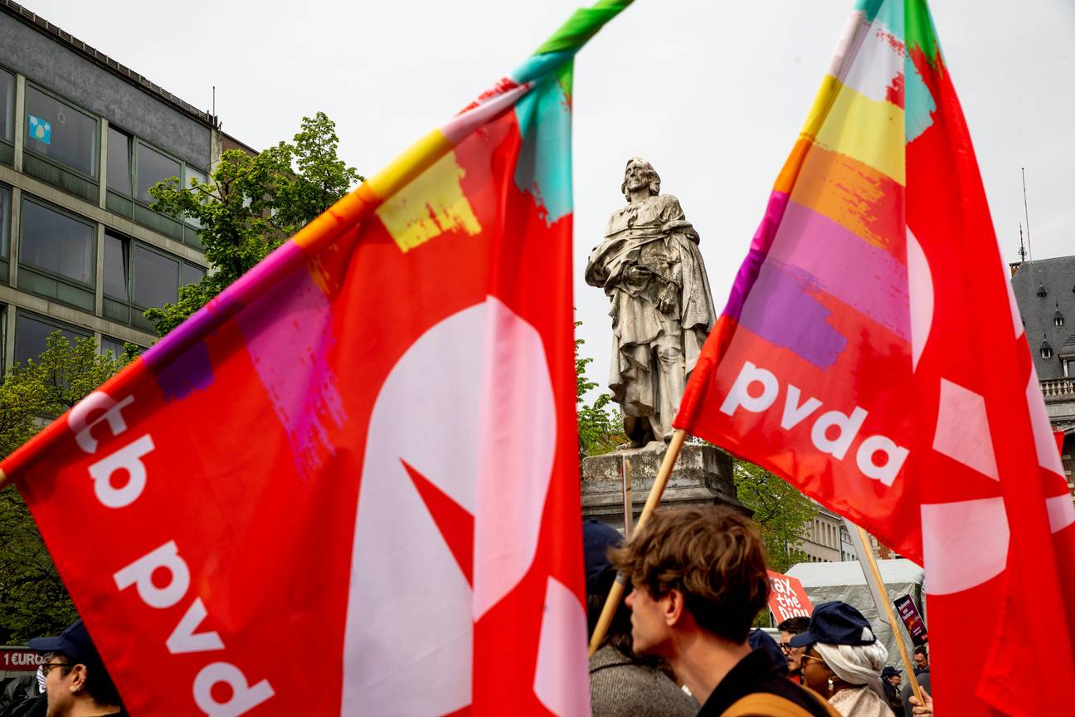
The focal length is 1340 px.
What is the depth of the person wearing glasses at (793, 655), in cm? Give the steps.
Edge pixels: (802, 616), (795, 682)
Real size ≈ 37.2 cm
Apparent size = √((802 - 795)² + (682 - 616)²) = 66 px
Distance = focal length · real size / apparent size = 1340 · 37.2 / 66 = 755.3 cm
